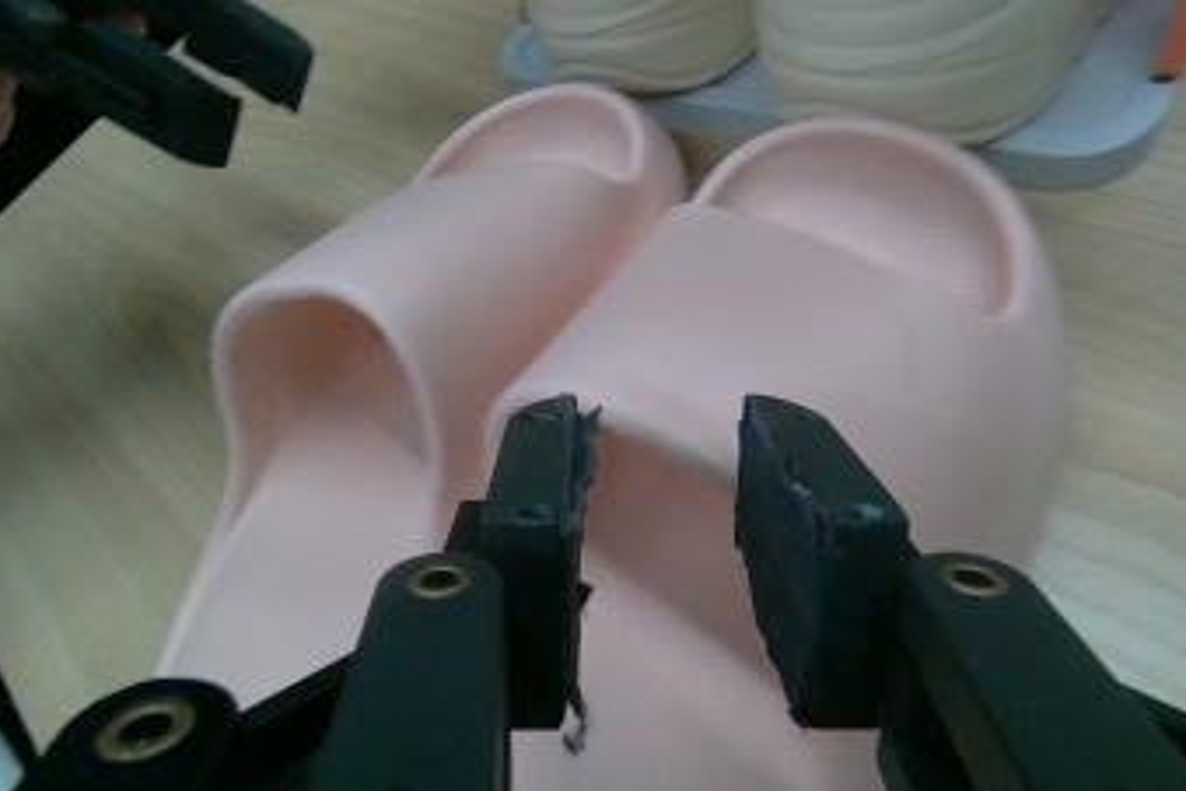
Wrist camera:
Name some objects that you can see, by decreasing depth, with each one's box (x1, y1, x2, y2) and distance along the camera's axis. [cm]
- pink slipper: [161, 84, 682, 704], 21.6 cm
- cream shoe: [756, 0, 1120, 144], 18.8 cm

